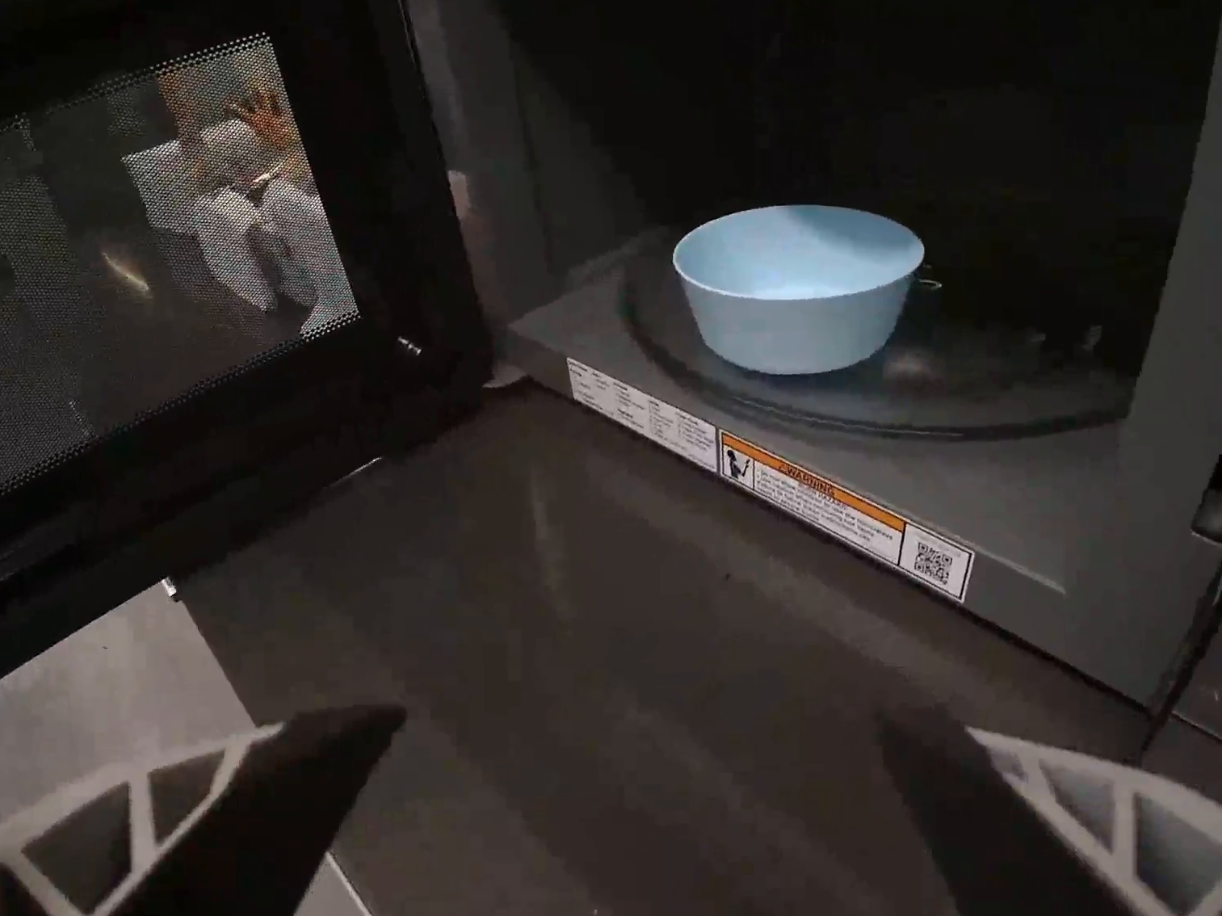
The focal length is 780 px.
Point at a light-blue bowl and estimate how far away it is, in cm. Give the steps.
Position in the image: (777, 322)
Opposite edges: (684, 289), (908, 289)
Size in pixels = 908 − 684 = 224 px
Actual size ≈ 10.0 cm
Distance from the camera = focal length × actual size / size in pixels = 780 × 10.0 / 224 = 34.8 cm
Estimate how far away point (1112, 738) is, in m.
0.27
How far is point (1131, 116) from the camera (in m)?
0.46
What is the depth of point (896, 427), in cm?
33.4
